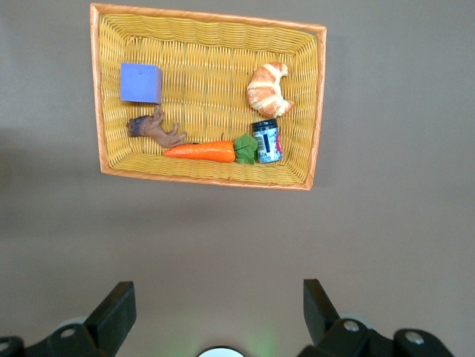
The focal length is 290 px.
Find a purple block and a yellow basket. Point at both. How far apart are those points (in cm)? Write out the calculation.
Purple block: pixel (141, 79), depth ≈ 48.8 cm
Yellow basket: pixel (208, 55), depth ≈ 53.7 cm
Offset across the image ≈ 12.7 cm
Depth offset = 53.7 - 48.8 = 4.9 cm
Total distance = √(offset across the image² + depth offset²) = √(12.7² + 4.9²) = 13.6 cm
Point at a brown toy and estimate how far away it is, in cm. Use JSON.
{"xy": [147, 126], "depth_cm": 53.4}
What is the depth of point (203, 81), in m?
0.547
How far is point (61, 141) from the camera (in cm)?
57.0
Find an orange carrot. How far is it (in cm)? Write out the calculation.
Position in the image: (220, 152)
Edge pixels: (163, 151), (234, 151)
Span in pixels = 234 - 163 = 71 px
Actual span ≈ 13.9 cm
Distance = focal length · actual span / span in pixels = 290 · 13.9 / 71 = 56.8 cm
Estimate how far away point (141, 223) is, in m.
0.604
